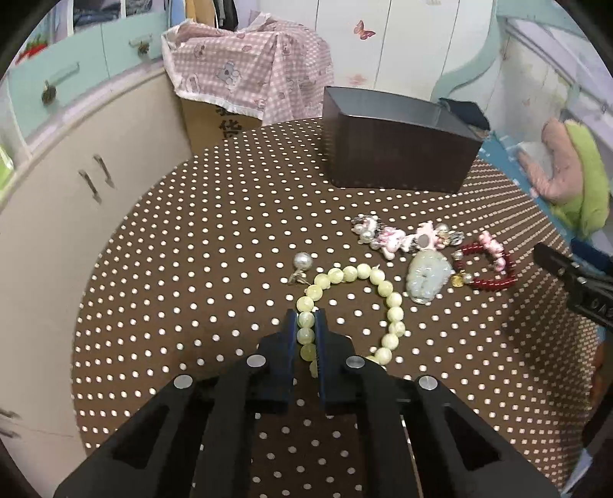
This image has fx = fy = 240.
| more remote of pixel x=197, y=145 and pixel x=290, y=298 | Pixel x=197, y=145. |
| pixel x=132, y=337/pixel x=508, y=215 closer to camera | Pixel x=132, y=337. |
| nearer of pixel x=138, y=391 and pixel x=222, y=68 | Pixel x=138, y=391. |
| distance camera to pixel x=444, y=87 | 100.9 centimetres. |
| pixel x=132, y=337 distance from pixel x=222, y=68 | 85.9 centimetres. |
